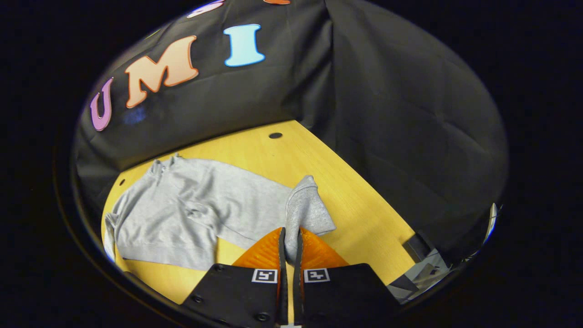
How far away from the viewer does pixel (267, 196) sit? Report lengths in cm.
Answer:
34.3 cm.
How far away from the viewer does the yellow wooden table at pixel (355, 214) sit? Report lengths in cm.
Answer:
29.7 cm.
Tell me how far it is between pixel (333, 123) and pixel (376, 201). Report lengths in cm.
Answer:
80.2 cm.
